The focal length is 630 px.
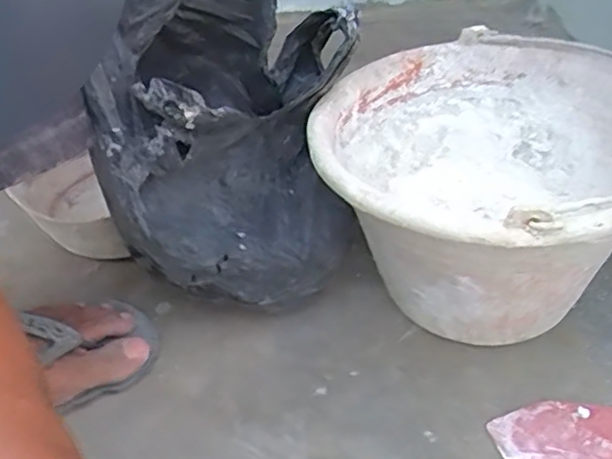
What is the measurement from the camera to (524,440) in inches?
15.99

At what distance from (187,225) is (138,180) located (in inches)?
1.96

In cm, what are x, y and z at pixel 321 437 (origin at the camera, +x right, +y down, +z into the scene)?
(1.0, 14.2, 42.2)

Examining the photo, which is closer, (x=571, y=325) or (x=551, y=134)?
(x=571, y=325)

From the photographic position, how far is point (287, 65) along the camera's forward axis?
0.484 m

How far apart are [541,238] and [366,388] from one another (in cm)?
18.0

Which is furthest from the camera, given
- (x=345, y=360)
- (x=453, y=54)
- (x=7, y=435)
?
(x=453, y=54)

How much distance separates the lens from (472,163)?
55.1 cm

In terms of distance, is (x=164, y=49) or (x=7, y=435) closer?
(x=7, y=435)

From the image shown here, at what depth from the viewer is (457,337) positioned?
0.463 m

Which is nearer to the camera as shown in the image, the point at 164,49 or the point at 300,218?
the point at 300,218

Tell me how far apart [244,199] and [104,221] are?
141mm

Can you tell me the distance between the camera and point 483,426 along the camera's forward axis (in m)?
0.417

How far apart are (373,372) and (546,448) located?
0.420 feet

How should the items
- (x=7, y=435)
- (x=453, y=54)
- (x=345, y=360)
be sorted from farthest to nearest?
(x=453, y=54) > (x=345, y=360) > (x=7, y=435)

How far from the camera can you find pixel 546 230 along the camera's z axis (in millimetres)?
329

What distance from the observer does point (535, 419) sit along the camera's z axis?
16.38 inches

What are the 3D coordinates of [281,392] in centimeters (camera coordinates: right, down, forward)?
(-1.8, 11.9, 45.6)

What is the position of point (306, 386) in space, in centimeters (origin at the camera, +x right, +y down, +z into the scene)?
(0.0, 11.5, 45.6)

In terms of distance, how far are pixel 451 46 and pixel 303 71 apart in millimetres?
138

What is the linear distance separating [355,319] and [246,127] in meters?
0.176

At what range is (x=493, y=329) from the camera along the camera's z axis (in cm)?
44.5

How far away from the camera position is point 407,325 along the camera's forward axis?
19.50 inches
